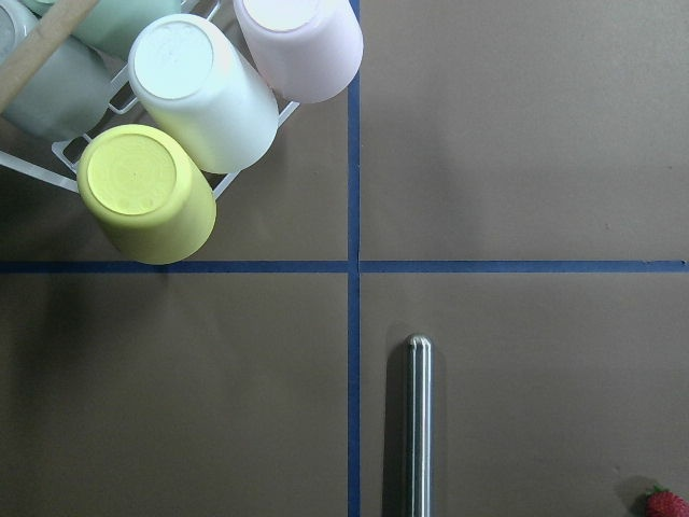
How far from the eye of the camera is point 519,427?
0.39 metres

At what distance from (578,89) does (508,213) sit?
11.9cm

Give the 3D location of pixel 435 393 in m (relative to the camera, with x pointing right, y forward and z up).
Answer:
(0.072, 0.398, -0.105)

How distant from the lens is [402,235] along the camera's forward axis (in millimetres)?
408

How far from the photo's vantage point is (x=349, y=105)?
1.369 feet

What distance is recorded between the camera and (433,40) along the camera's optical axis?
0.42 m

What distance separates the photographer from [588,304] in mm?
400

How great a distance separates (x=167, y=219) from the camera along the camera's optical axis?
0.26 metres

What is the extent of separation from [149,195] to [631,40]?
1.320ft

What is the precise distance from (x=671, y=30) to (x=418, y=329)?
326 mm

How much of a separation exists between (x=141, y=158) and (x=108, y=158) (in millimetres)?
16

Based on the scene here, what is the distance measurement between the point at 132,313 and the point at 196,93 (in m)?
0.22

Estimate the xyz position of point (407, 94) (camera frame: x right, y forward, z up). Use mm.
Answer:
(52, 417, 139)

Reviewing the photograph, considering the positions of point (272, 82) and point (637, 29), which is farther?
point (637, 29)

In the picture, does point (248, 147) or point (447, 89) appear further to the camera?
point (447, 89)

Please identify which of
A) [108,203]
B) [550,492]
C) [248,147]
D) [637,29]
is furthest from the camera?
[637,29]

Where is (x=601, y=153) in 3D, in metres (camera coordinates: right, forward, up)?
(0.209, 0.408, 0.088)

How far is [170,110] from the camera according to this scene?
0.869 feet

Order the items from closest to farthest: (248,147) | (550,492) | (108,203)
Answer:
(108,203), (248,147), (550,492)

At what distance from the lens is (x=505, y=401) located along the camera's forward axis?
396mm

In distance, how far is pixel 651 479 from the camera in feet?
1.27

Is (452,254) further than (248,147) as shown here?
Yes

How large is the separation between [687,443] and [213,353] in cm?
38.0
